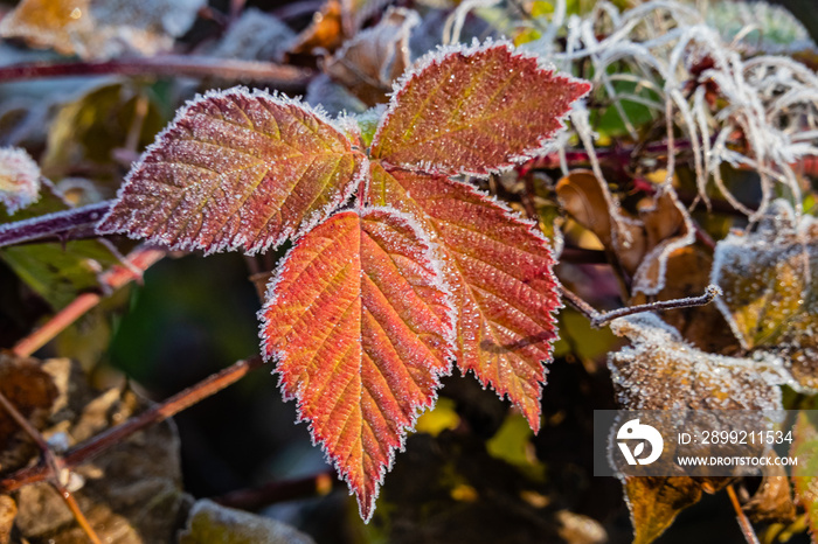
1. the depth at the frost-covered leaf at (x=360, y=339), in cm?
14.4
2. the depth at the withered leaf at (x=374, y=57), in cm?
20.3
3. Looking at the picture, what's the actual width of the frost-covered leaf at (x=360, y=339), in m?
0.032
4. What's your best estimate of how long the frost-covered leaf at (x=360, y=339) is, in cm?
5.4
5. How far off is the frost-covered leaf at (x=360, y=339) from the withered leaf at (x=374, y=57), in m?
0.087
